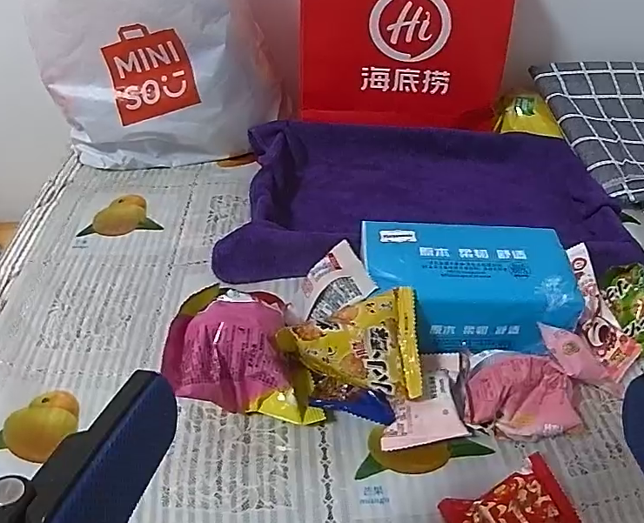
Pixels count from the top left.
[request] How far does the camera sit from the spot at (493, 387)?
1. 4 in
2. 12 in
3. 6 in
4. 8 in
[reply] 2. 12 in
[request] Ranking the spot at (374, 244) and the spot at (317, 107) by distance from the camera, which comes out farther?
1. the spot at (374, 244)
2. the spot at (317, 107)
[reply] 2. the spot at (317, 107)
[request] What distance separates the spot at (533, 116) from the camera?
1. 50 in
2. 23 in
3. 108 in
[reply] 2. 23 in
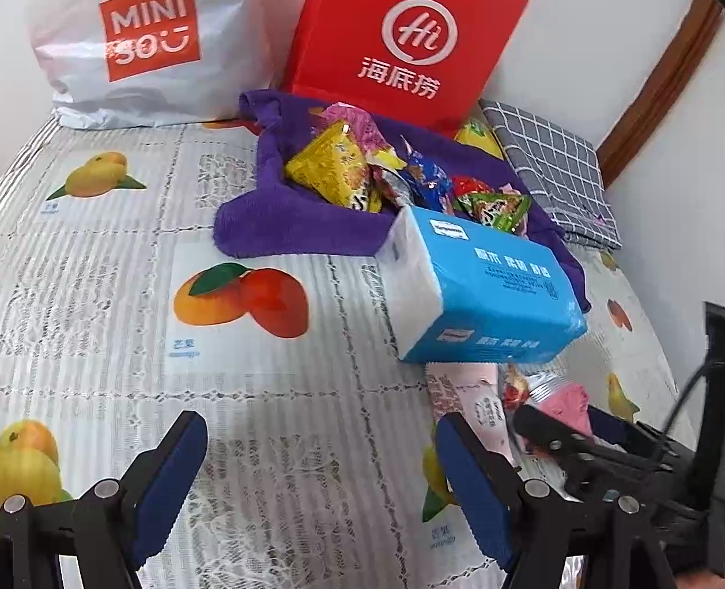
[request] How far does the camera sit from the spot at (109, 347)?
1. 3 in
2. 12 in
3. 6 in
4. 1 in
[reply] 3. 6 in
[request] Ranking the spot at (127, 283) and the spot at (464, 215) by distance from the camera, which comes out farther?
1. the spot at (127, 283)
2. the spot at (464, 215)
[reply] 2. the spot at (464, 215)
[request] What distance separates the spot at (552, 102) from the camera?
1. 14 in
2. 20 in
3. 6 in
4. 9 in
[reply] 2. 20 in
